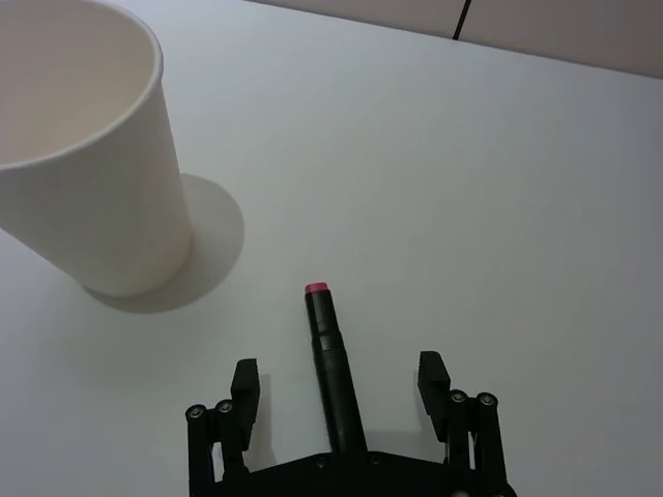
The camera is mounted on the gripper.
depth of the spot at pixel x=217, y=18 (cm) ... 35
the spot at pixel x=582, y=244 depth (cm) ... 27
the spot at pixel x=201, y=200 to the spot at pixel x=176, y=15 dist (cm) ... 20
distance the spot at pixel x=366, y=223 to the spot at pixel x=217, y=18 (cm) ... 24
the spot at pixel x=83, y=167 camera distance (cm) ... 13
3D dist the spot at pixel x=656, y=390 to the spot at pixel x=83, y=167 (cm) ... 30
